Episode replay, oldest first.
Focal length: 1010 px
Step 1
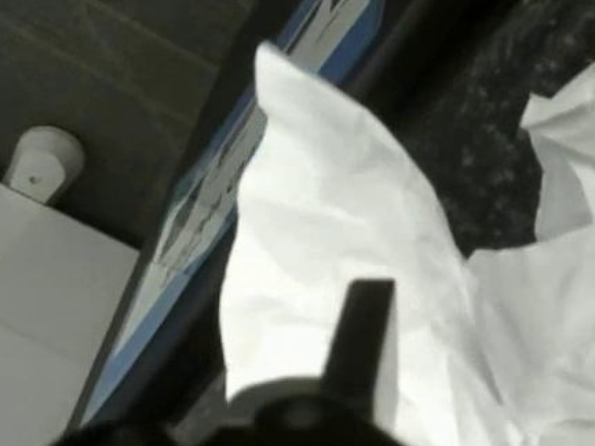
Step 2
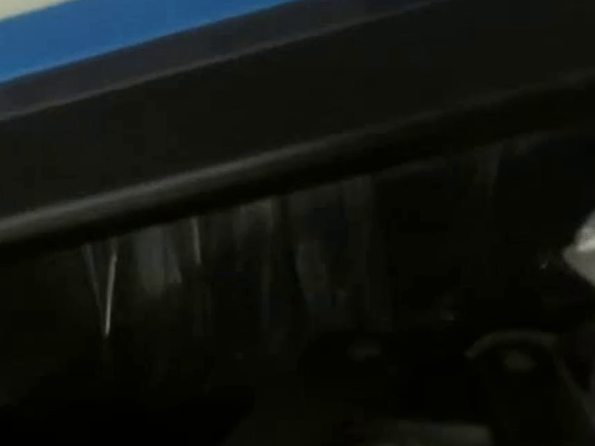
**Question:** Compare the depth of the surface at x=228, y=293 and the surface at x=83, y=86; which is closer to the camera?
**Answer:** the surface at x=83, y=86

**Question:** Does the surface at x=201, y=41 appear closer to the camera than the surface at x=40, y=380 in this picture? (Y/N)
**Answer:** Y

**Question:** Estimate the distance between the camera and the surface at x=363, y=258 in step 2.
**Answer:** 0.549 m

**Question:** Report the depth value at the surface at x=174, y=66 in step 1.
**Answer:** 1.200 m

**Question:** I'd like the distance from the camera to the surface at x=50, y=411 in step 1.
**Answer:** 1.062 m

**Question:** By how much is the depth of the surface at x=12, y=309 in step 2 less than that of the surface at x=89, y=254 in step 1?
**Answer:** 0.814 m

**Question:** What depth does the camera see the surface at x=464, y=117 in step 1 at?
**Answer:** 0.192 m

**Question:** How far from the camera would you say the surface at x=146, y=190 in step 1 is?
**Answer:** 1.321 m

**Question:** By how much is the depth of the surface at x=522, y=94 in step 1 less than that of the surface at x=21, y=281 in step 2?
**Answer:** 0.258 m

